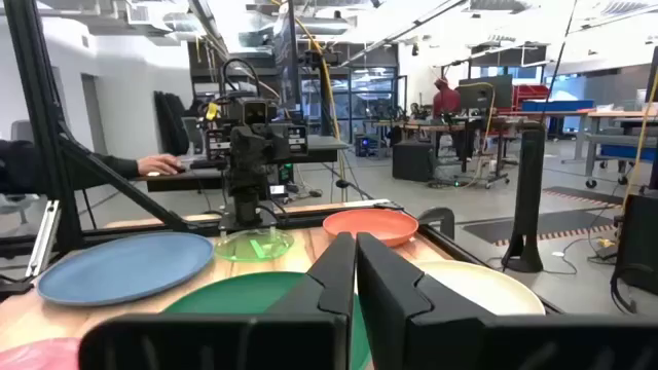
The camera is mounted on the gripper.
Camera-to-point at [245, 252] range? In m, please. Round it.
About 0.6 metres from the camera.
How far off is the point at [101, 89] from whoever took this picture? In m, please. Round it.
The camera is 5.2 metres from the point at [101, 89].
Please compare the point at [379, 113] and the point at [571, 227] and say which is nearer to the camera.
Closer: the point at [571, 227]
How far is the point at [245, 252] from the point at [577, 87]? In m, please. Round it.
roughly 6.4 metres
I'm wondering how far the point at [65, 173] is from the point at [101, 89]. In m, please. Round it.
It's about 5.6 metres.
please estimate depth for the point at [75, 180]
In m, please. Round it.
About 0.7 metres from the camera.
